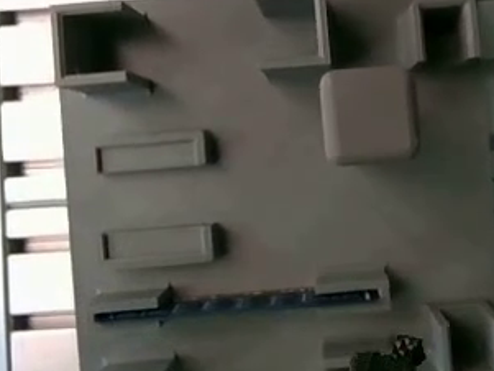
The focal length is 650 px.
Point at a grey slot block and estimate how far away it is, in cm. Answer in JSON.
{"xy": [164, 247], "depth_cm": 32.1}
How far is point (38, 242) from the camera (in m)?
0.337
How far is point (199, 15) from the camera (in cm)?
33.6
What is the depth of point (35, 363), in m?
0.332
